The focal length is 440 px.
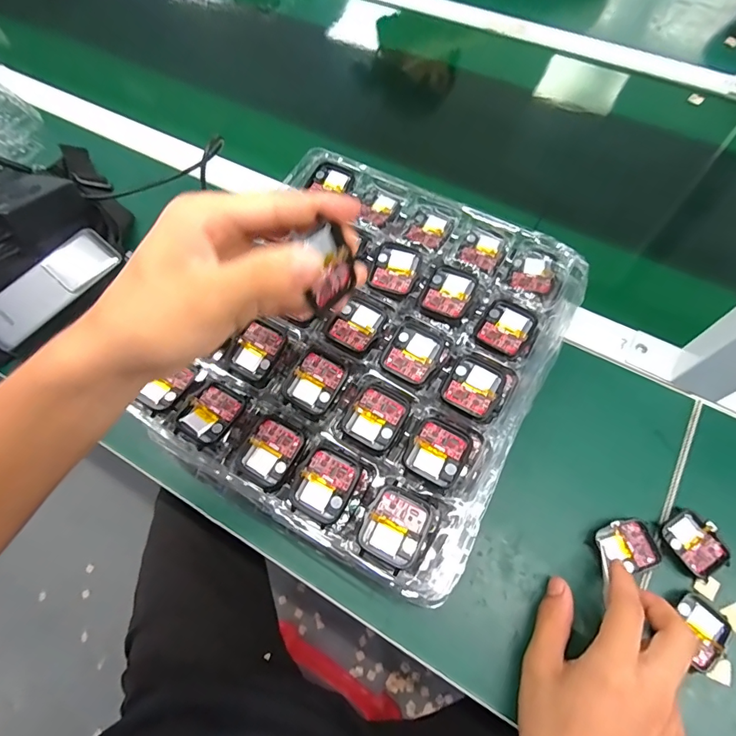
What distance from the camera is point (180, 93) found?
1388 mm

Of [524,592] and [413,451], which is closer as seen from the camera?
[413,451]

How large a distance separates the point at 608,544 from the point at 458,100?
121.5cm

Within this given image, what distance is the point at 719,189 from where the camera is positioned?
64.7 centimetres

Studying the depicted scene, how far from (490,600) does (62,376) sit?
319 mm

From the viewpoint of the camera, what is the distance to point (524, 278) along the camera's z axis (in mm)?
360

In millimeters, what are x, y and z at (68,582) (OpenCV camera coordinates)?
(-681, 486, 996)

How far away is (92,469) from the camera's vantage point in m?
1.035

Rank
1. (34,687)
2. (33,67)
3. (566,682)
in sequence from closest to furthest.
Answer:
(566,682) < (34,687) < (33,67)

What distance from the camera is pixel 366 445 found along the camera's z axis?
0.969 feet

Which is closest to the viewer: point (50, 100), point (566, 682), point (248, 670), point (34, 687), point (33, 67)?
point (566, 682)

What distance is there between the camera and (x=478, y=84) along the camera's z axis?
1.142 meters

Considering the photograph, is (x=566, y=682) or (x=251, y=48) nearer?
(x=566, y=682)

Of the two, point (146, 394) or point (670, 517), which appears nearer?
point (146, 394)

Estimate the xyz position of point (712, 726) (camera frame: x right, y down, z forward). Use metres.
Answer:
(0.234, 0.244, 0.298)

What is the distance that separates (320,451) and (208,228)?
0.151 m

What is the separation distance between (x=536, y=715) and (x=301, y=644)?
0.758m

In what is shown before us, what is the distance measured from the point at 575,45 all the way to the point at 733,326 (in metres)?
0.518

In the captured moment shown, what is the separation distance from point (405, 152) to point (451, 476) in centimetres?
133.4

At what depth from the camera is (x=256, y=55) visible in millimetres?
1342

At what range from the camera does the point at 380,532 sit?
0.891 ft

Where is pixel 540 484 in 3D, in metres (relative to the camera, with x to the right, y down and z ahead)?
(0.140, 0.095, 0.357)

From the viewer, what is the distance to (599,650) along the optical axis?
10.58 inches
